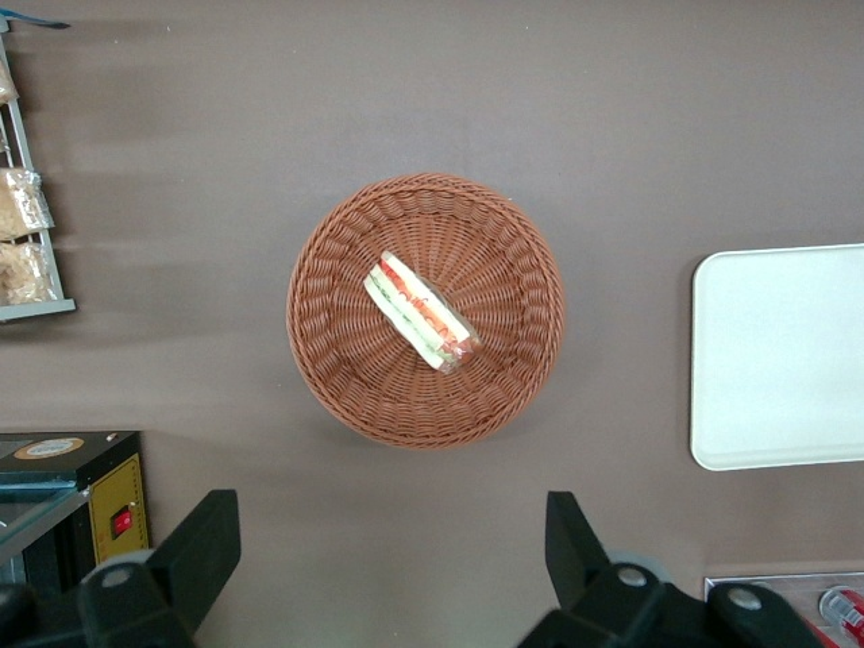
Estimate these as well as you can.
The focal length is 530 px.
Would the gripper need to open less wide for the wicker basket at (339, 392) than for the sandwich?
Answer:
no
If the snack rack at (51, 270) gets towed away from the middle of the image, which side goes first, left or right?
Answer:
left
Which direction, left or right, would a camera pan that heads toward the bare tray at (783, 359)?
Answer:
right
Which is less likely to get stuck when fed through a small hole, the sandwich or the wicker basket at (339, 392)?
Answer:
the sandwich
